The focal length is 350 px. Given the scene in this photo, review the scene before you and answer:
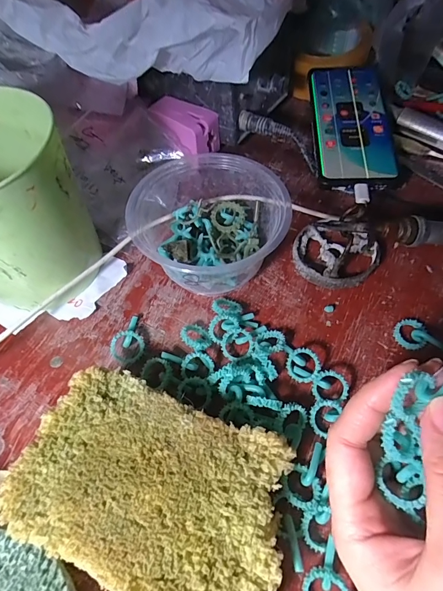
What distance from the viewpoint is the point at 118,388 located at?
205mm

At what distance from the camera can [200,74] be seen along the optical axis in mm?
299

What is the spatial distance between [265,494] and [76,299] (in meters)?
0.201

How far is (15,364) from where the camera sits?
0.841 feet

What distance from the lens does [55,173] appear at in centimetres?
21.2

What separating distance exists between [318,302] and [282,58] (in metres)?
0.285

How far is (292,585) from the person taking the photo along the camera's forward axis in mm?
184

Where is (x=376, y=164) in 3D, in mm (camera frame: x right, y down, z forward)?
(146, -123, 329)

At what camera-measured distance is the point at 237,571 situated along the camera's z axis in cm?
16.2

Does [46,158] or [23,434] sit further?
[23,434]

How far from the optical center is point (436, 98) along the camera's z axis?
40.7 centimetres

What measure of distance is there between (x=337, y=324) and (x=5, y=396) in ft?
0.802

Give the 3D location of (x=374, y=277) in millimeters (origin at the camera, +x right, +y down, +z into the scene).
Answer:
(124, -15, 284)

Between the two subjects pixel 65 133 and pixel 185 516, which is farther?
pixel 65 133

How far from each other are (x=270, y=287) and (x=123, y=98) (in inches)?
9.66

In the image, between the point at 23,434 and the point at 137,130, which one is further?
the point at 137,130

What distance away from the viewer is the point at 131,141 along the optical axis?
0.345 meters

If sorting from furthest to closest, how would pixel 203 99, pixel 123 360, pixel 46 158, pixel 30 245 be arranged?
pixel 203 99 > pixel 123 360 > pixel 30 245 > pixel 46 158

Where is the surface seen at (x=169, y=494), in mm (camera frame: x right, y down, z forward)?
(-25, 97, 171)

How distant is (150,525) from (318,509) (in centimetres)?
9.1

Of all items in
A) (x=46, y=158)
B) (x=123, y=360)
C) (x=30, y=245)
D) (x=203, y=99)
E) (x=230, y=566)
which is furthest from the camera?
(x=203, y=99)

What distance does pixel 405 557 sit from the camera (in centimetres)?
13.5

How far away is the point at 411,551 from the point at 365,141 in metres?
0.328
